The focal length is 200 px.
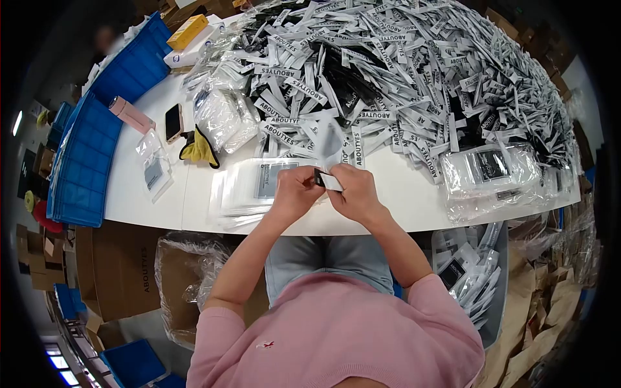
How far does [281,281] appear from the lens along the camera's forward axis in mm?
537

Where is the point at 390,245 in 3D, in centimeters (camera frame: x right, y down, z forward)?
(14.4, 9.0, 31.3)

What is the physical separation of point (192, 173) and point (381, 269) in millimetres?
617

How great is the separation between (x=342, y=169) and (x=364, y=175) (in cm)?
3.5

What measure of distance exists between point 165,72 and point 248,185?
2.875 ft

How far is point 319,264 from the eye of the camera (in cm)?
57.8

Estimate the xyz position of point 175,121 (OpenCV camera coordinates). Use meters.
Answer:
(-0.534, -0.293, 0.638)

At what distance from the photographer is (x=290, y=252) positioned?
0.566m

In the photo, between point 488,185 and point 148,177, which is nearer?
point 488,185

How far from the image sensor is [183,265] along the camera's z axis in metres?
0.718

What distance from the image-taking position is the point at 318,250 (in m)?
0.603

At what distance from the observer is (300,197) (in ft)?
1.014

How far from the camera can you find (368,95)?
45.5 cm

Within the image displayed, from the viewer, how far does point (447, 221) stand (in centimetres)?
41.4

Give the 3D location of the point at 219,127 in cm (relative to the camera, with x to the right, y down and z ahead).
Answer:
(-22.8, -17.1, 46.2)

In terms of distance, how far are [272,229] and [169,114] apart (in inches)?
28.56

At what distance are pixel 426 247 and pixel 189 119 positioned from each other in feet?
3.025

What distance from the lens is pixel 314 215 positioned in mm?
452

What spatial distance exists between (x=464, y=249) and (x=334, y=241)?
48.1 cm
